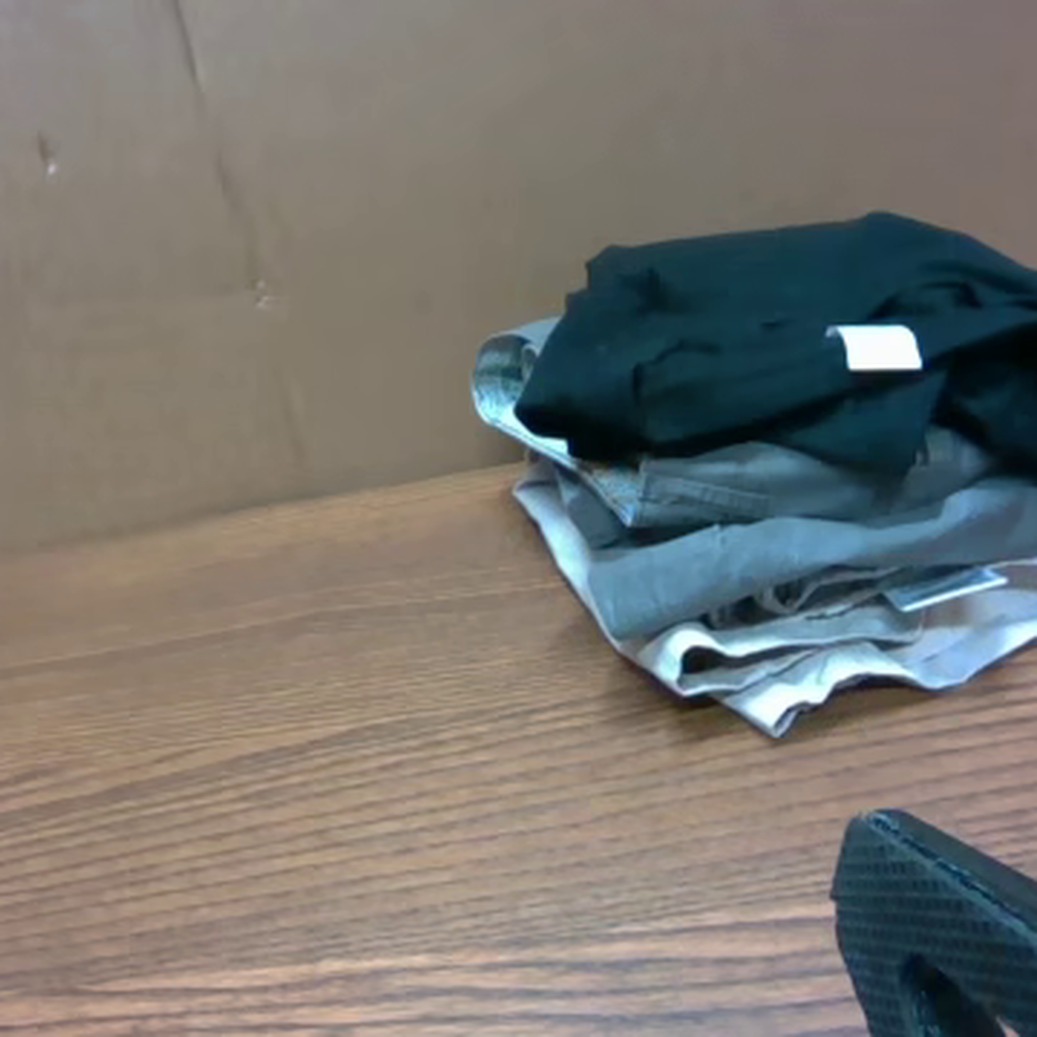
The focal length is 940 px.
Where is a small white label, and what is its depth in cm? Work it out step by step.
Position in the image: (882, 344)
Endpoints: (845, 348), (917, 348)
Apparent size = 917 - 845 = 72 px
Physical size ≈ 2.7 cm
Distance = focal length · physical size / apparent size = 940 · 2.7 / 72 = 35.2 cm
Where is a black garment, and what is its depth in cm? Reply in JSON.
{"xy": [689, 364], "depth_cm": 36.7}
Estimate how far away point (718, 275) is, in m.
0.443
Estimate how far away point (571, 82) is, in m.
0.539
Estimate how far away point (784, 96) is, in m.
0.543
